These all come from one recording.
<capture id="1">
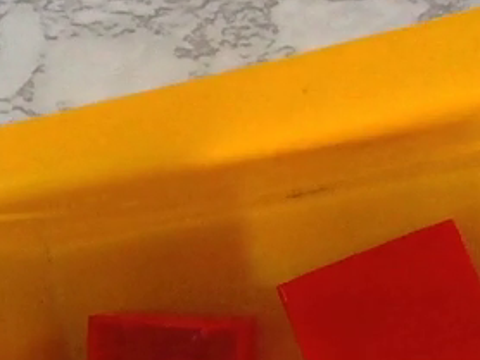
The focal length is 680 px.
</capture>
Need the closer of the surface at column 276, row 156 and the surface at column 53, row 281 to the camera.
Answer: The surface at column 276, row 156 is the nearer one.
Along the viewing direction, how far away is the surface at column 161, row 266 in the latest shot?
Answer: Roughly 15.4 centimetres.
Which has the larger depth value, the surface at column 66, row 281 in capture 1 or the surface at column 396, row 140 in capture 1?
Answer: The surface at column 66, row 281 in capture 1 is farther.
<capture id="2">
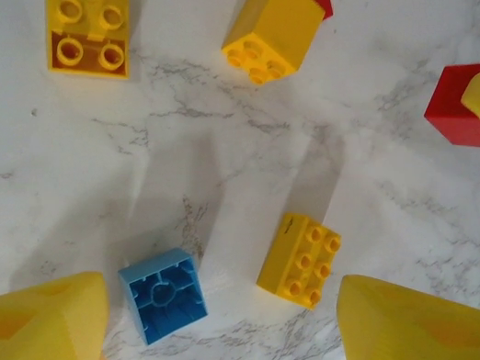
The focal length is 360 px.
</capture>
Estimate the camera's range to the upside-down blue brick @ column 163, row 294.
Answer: About 17.0 centimetres from the camera.
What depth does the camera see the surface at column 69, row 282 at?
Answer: 8.2 centimetres from the camera.
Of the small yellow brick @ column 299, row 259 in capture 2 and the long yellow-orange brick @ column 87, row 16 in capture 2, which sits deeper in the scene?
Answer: The small yellow brick is further.
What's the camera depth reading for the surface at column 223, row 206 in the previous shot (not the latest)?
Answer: Somewhere near 14.8 centimetres.
